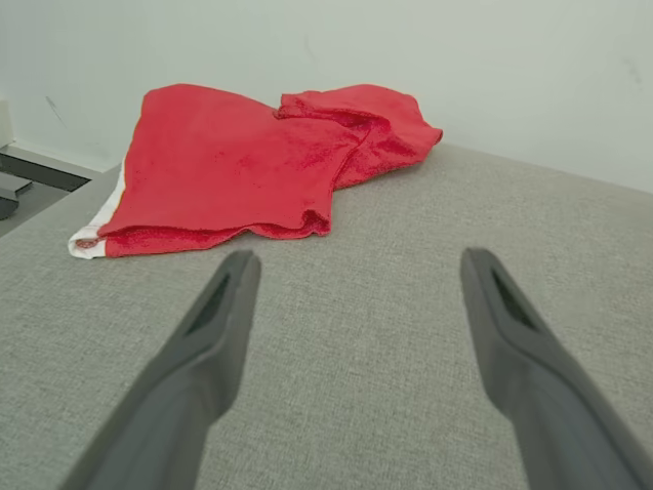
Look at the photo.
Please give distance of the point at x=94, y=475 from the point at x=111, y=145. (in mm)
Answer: 941
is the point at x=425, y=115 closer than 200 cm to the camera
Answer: yes
